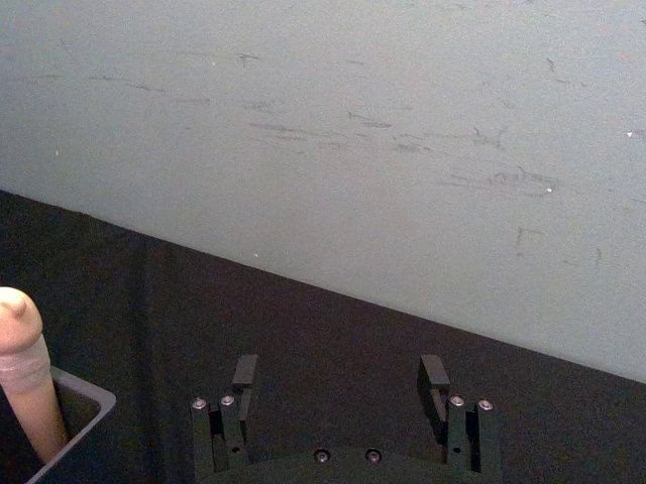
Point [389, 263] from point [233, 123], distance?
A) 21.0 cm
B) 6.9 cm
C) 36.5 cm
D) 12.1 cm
A)
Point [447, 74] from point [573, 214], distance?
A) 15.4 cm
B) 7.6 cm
A)
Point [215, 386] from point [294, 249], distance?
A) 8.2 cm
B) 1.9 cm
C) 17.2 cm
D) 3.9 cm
C)
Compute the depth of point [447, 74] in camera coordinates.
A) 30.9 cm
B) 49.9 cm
A)
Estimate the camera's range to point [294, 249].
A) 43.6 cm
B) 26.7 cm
A)
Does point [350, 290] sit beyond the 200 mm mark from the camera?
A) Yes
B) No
A)
